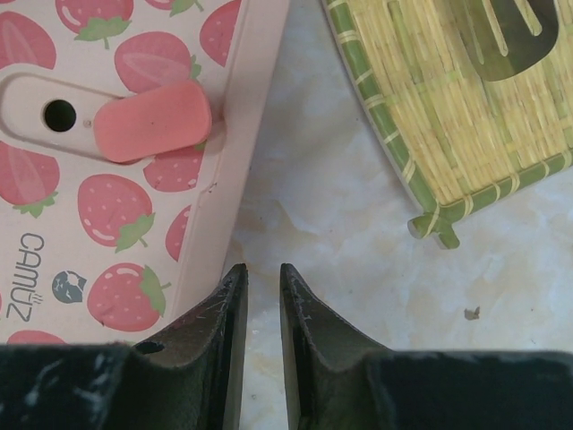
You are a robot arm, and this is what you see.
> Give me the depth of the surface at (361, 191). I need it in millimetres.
187
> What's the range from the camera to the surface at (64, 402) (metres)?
0.029
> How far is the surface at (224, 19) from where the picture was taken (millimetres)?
118
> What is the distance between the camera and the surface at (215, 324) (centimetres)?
8.5
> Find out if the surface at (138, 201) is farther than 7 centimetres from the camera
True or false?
True.
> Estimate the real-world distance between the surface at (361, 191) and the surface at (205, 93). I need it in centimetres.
9.6
